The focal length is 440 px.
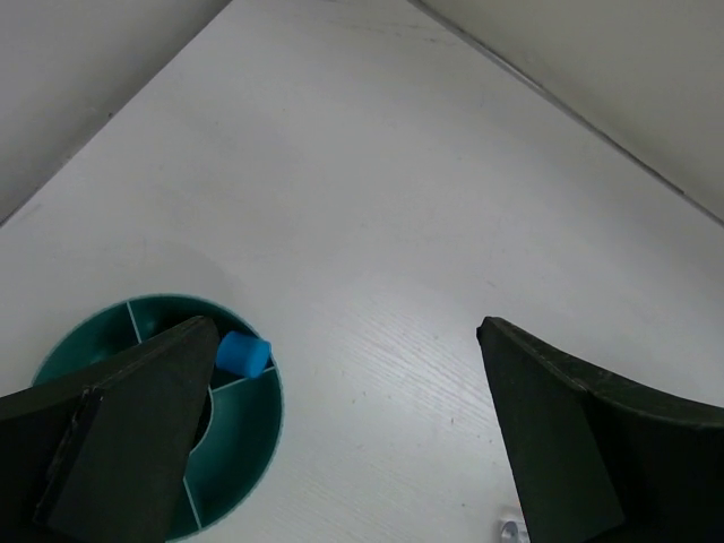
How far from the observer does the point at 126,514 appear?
0.310ft

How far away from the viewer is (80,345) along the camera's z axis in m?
0.286

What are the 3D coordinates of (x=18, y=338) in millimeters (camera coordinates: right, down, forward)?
(-267, 47, 337)

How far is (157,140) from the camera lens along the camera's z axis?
41.0cm

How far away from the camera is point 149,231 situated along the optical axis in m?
0.386

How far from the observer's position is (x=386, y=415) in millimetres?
399

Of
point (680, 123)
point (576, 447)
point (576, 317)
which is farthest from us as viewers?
point (680, 123)

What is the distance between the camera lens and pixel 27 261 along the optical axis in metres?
0.353

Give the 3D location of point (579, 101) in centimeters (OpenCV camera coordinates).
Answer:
(28.1, -23.1, 57.4)

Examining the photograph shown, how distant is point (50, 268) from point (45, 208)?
0.175ft

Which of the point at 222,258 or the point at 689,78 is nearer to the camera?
the point at 222,258

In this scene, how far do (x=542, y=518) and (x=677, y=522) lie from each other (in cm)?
4.4

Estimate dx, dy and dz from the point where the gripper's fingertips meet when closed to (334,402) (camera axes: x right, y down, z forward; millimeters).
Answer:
(-21, 93, 240)

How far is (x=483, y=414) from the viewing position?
0.425 metres

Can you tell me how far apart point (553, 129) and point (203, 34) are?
1.387ft

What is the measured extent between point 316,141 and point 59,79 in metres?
0.227

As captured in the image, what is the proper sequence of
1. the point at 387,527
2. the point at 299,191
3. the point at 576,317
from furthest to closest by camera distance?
the point at 576,317 → the point at 299,191 → the point at 387,527

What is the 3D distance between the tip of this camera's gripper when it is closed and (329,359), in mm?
257

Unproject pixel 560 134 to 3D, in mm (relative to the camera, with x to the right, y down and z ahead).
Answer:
(247, -182, 556)

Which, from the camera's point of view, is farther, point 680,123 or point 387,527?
point 680,123

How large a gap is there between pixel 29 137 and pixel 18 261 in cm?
11.1

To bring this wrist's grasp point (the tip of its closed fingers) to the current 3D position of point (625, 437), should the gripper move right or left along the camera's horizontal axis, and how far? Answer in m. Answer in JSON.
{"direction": "right", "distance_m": 0.046}

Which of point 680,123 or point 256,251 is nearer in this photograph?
point 256,251

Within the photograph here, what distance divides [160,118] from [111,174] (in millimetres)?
72

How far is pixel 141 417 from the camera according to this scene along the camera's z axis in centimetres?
10.1

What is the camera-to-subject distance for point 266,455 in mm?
281

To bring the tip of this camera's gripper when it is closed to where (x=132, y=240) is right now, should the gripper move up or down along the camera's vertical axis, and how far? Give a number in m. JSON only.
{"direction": "up", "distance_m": 0.049}
